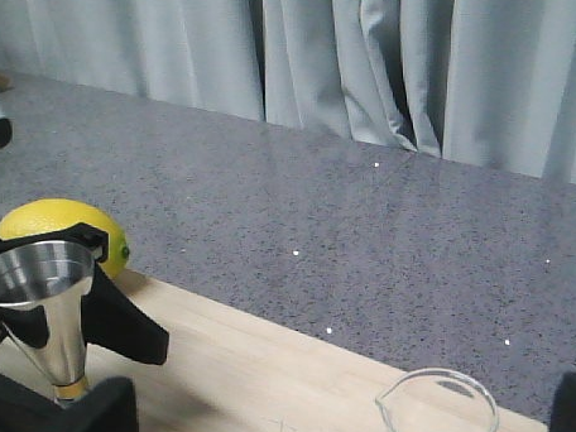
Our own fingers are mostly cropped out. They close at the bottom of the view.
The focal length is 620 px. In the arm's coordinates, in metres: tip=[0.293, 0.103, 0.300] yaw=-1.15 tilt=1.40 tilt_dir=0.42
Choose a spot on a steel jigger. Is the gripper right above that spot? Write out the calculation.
Steel jigger: at (33, 286)
Where the gripper would land: below the image
Error right in the image ≈ -0.139 m
Error up in the image ≈ 0.141 m
Image right, in the arm's axes = (cos(yaw), sin(yaw)) = (cos(-1.15), sin(-1.15)) = (0.408, -0.913)
Image up, in the arm's axes = (-sin(yaw), cos(yaw)) = (0.913, 0.408)
Move = error right * image right + error up * image up = -0.139 * (0.408, -0.913) + 0.141 * (0.913, 0.408) = (0.072, 0.184) m
Target = tip + move = (0.293, 0.103) + (0.072, 0.184) = (0.365, 0.287) m
Length of the move = sqrt(0.072^2 + 0.184^2) = 0.198 m
Lined up (within 0.02 m)? 0.198 >= 0.02, so no
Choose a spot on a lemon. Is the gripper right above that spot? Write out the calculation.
Lemon: at (47, 214)
Where the gripper would land: below the image
Error right in the image ≈ -0.198 m
Error up in the image ≈ 0.278 m
Image right, in the arm's axes = (cos(yaw), sin(yaw)) = (cos(-1.15), sin(-1.15)) = (0.408, -0.913)
Image up, in the arm's axes = (-sin(yaw), cos(yaw)) = (0.913, 0.408)
Move = error right * image right + error up * image up = -0.198 * (0.408, -0.913) + 0.278 * (0.913, 0.408) = (0.173, 0.294) m
Target = tip + move = (0.293, 0.103) + (0.173, 0.294) = (0.466, 0.397) m
Length of the move = sqrt(0.173^2 + 0.294^2) = 0.341 m
Lined up (within 0.02 m)? 0.341 >= 0.02, so no
